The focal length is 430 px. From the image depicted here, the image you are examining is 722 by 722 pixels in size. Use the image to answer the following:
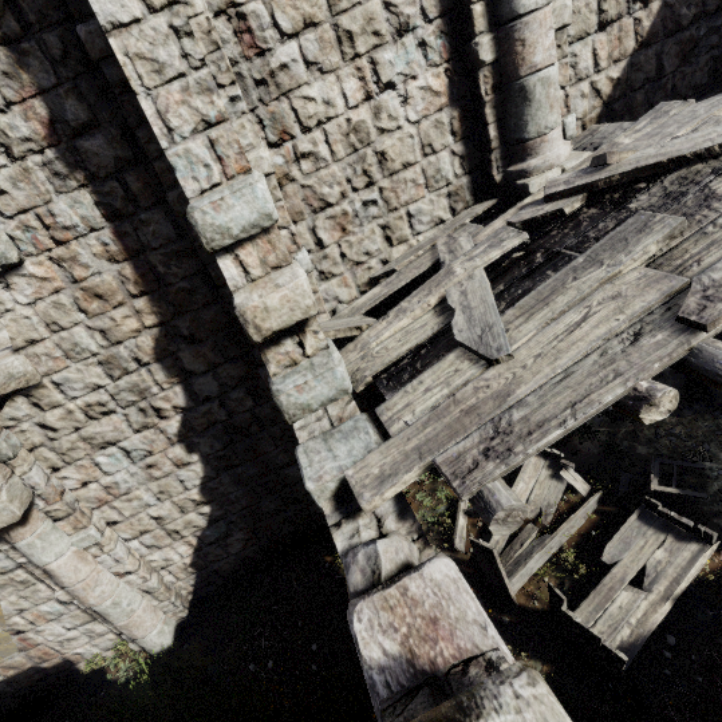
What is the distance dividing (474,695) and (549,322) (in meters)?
3.03

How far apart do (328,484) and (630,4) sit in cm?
760

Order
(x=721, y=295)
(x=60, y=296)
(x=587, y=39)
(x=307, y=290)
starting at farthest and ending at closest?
1. (x=587, y=39)
2. (x=60, y=296)
3. (x=307, y=290)
4. (x=721, y=295)

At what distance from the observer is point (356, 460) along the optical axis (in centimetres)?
394

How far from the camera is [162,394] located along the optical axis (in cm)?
651

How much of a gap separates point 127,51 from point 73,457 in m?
5.55

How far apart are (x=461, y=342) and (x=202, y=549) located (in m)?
6.70

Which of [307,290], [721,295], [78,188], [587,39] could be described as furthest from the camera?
[587,39]

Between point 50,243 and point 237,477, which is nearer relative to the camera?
point 50,243

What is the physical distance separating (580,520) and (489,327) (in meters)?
4.42

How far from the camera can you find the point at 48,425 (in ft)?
20.2

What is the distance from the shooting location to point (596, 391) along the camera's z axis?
3203mm

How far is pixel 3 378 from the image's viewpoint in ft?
18.5

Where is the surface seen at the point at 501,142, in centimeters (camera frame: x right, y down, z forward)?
(196, -304, 624)

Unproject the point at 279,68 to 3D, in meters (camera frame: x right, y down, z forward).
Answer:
(-1.00, -3.53, 5.34)

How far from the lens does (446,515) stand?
25.4 ft

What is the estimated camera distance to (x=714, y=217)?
3.97m

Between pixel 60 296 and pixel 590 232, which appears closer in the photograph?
pixel 590 232

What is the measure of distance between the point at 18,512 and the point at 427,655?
6205 mm

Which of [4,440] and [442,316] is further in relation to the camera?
[4,440]

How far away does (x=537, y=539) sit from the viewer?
671 cm

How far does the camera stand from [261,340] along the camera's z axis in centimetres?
445

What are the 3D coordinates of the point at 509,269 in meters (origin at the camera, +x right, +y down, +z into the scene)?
(1.68, -1.02, 5.00)
